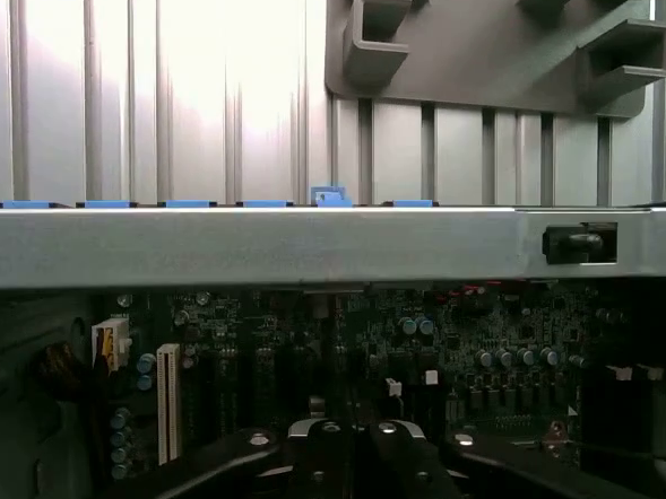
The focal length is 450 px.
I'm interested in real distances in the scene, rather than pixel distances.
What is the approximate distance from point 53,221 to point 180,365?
0.160 m

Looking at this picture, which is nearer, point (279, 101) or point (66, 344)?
point (66, 344)

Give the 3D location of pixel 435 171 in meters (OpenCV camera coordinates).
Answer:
(0.063, -0.048, 0.277)

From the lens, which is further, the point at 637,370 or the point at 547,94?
the point at 547,94

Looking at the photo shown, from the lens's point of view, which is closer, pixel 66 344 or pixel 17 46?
pixel 66 344

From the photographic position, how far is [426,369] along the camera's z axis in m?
0.250

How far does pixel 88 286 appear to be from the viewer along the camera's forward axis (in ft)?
0.305

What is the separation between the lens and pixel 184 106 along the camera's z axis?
259 millimetres

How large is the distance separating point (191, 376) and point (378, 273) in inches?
6.88

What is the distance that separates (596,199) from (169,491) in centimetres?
30.4

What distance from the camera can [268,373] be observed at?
246 millimetres

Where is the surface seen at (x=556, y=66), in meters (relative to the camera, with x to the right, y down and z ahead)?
(0.142, -0.117, 0.286)

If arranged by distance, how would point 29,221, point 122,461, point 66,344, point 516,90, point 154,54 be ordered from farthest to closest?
1. point 516,90
2. point 154,54
3. point 122,461
4. point 66,344
5. point 29,221

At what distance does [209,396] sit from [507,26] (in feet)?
0.938

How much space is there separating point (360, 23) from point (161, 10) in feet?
0.395

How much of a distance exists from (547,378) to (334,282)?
0.221 metres

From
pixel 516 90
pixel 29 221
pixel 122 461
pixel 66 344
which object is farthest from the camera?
pixel 516 90

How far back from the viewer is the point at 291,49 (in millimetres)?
268

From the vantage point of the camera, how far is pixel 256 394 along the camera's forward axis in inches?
9.62

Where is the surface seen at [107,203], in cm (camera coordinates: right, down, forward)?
(-5.8, -1.2, 11.4)

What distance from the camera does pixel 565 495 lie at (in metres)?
0.079

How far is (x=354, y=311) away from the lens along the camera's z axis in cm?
25.3

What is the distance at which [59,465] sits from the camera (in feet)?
0.646
